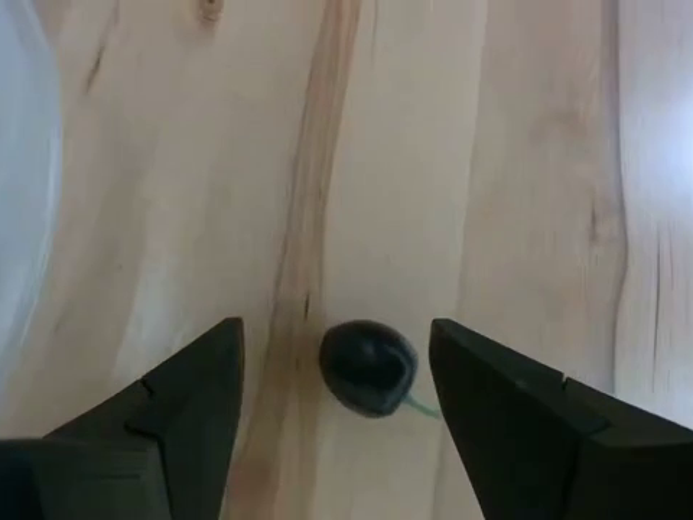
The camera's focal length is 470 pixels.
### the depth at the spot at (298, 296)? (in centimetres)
Roughly 13.6 centimetres.

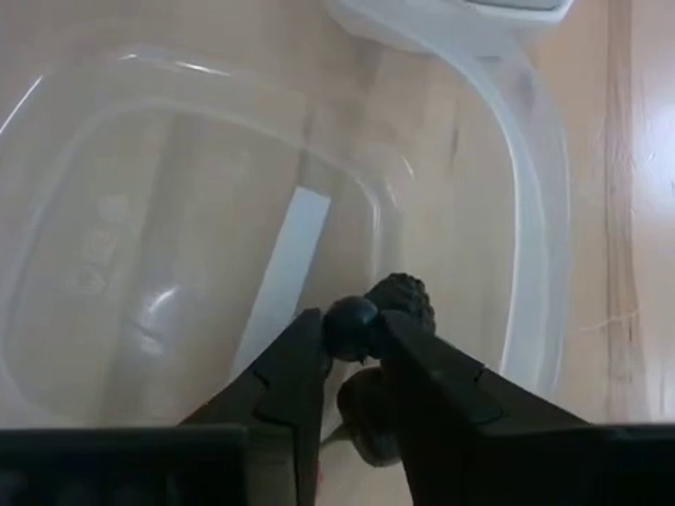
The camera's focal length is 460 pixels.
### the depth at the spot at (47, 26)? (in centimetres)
Roughly 14.5 centimetres.

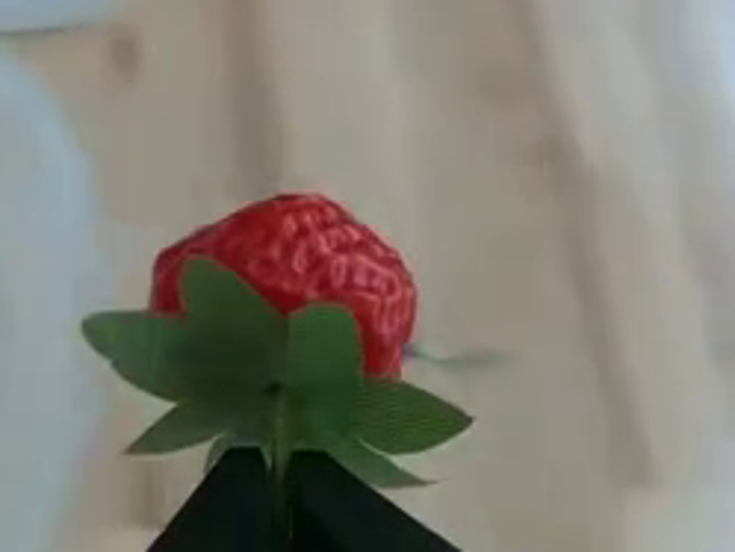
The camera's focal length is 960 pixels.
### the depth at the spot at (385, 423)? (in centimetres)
Roughly 12.1 centimetres.

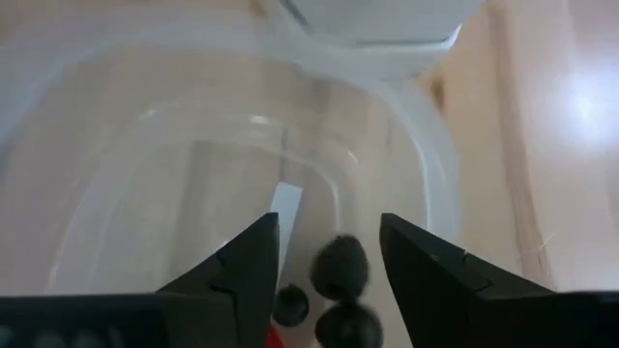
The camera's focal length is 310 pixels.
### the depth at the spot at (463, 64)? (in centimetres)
Roughly 18.5 centimetres.

